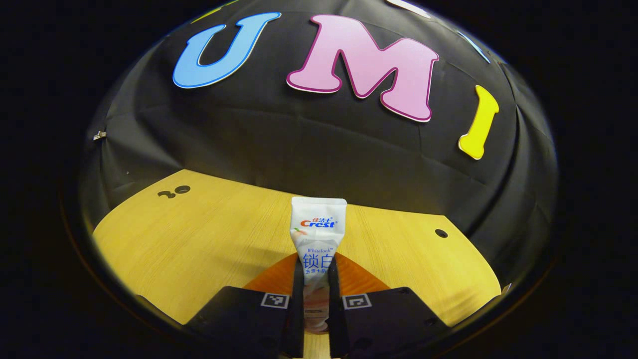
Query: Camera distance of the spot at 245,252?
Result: roughly 23.5 cm
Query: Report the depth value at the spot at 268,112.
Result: roughly 32.6 cm
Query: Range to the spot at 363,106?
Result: roughly 30.9 cm
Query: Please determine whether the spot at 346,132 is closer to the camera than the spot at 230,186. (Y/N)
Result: Y
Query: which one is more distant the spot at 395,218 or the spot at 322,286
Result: the spot at 395,218
